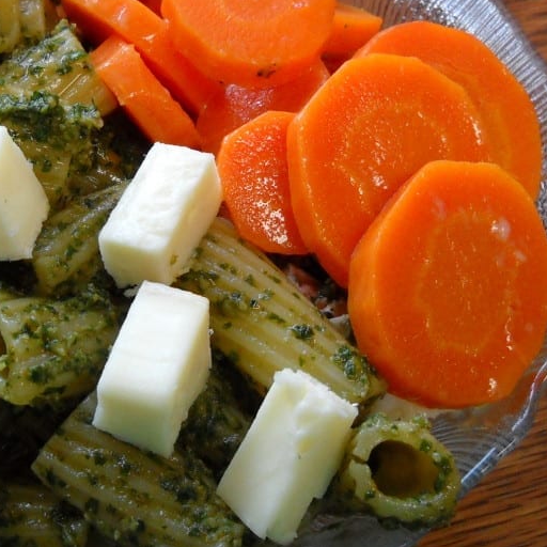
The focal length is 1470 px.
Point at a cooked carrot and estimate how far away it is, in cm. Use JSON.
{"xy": [453, 285], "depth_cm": 24.3}
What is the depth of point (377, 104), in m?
0.251
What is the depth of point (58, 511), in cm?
23.7
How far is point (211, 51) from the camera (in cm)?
26.1
